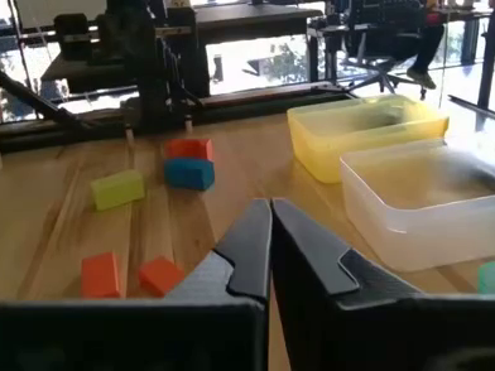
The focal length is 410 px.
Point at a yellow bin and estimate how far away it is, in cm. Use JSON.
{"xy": [339, 123], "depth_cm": 60.0}
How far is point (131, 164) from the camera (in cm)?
62.1
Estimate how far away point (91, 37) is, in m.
0.553
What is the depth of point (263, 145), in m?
0.647
